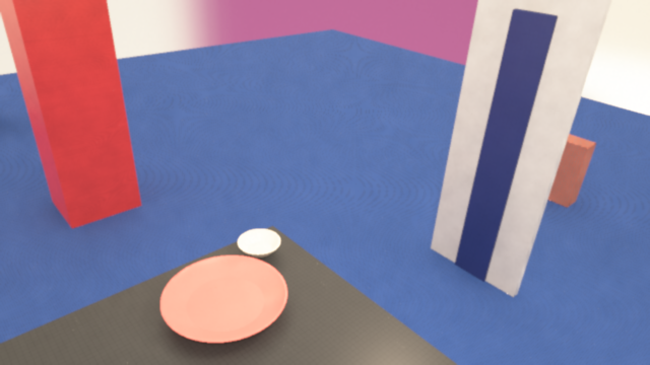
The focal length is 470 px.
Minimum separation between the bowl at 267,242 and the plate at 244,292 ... 0.011 metres
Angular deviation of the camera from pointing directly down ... 61°
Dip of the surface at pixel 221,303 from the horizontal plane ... 0°
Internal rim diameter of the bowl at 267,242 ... 0.094 metres
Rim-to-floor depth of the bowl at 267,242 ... 0.023 metres
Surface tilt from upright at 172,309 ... 62°
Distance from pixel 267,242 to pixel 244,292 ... 0.178 metres
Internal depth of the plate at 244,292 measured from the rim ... 0.024 metres
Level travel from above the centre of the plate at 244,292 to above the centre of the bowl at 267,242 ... 0.189 metres
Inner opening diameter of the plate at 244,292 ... 0.248 metres
